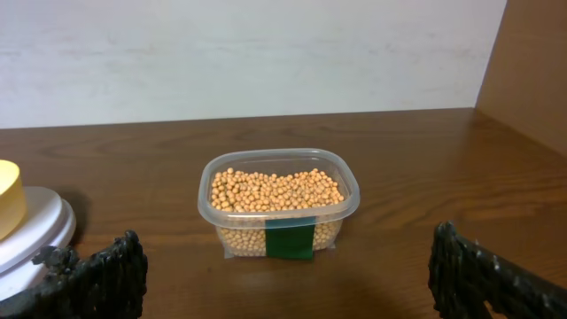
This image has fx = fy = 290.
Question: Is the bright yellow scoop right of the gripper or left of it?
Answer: Left

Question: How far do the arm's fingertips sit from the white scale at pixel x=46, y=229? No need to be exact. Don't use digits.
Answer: Thirty centimetres

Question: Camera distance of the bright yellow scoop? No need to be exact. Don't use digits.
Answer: Twenty-seven centimetres

